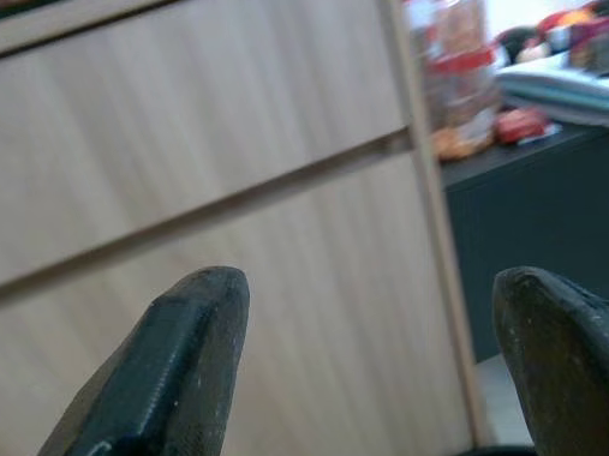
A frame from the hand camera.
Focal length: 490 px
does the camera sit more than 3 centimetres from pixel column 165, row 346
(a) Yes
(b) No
a
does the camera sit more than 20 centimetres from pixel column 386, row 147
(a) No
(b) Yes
b
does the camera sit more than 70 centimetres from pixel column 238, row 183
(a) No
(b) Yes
a
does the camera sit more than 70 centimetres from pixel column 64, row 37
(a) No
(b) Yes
a
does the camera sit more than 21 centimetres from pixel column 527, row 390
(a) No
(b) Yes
a
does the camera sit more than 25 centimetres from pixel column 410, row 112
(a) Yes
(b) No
a
